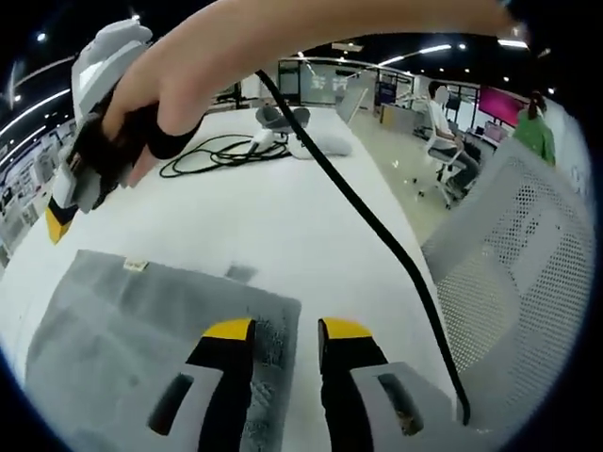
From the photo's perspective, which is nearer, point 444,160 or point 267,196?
point 267,196

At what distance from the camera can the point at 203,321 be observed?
0.432 ft

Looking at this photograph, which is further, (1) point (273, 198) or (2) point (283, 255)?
(1) point (273, 198)

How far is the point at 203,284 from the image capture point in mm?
158

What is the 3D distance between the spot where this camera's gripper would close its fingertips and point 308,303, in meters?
0.03

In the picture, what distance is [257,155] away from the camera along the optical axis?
15.15 inches

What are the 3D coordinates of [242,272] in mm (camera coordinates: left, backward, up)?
(47, -173, -39)

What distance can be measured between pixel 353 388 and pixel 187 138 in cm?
16.0

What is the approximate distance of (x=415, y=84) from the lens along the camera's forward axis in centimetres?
404.4

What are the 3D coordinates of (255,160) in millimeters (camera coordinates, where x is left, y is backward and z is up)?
(77, -376, 136)

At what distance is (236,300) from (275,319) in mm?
35

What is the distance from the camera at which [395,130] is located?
4.34 m

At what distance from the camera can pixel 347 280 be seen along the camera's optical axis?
168mm

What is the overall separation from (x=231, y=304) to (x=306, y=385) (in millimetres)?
85

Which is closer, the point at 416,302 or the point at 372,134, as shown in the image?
the point at 416,302

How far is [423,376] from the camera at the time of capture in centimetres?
9.3

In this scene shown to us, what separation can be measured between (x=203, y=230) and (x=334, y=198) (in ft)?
0.58

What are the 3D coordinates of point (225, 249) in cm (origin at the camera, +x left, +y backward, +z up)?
(7.1, -19.6, -2.0)

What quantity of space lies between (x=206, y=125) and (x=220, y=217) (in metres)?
0.80

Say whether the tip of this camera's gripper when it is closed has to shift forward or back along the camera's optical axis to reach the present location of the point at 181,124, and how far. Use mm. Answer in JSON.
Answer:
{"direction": "back", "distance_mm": 35}

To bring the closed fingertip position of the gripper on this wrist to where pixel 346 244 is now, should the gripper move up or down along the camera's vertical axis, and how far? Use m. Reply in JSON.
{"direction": "up", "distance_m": 0.035}

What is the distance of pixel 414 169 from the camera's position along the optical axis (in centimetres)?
243.8

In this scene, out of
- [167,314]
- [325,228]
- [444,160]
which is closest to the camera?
[167,314]

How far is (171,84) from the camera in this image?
0.07 m

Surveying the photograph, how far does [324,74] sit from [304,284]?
6422 mm

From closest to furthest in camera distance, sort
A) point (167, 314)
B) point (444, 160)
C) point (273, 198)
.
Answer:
1. point (167, 314)
2. point (273, 198)
3. point (444, 160)

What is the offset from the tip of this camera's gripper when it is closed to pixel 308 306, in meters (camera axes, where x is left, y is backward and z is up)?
(-0.014, -0.024, -0.010)
